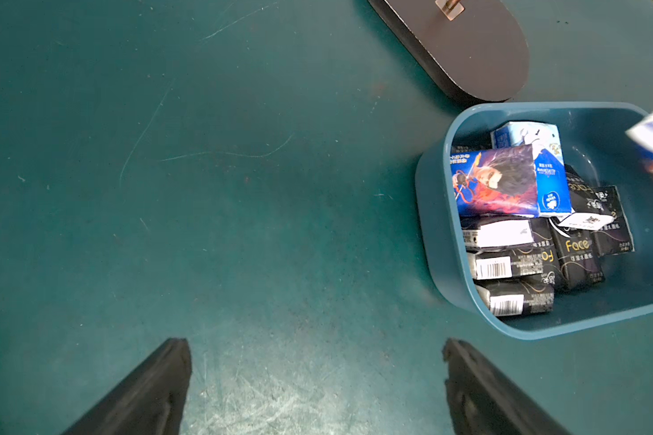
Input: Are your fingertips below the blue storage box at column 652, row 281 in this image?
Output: Yes.
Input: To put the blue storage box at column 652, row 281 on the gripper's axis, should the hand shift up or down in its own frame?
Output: Down.
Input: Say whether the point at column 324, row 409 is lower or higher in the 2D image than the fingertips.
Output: Lower.
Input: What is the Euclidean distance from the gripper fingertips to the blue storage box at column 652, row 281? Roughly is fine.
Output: 33 cm.
